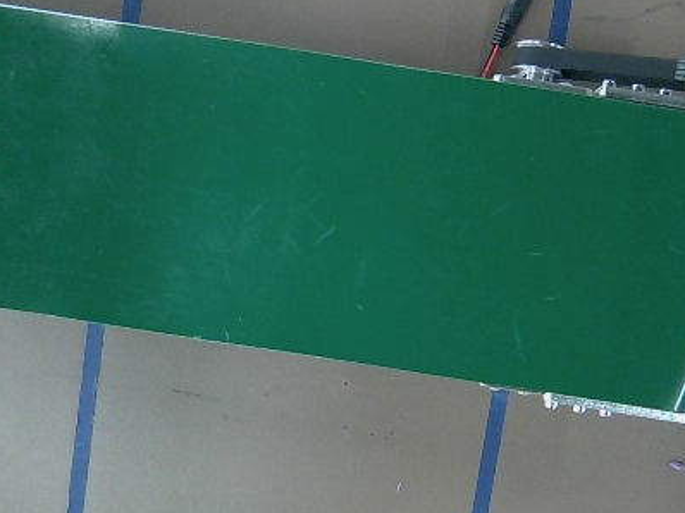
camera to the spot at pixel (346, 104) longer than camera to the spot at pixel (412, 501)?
no
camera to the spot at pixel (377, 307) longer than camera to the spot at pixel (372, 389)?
no
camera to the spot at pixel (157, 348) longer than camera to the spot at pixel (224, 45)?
yes
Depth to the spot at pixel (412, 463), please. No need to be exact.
47 cm
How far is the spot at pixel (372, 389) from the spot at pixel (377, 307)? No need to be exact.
9 cm
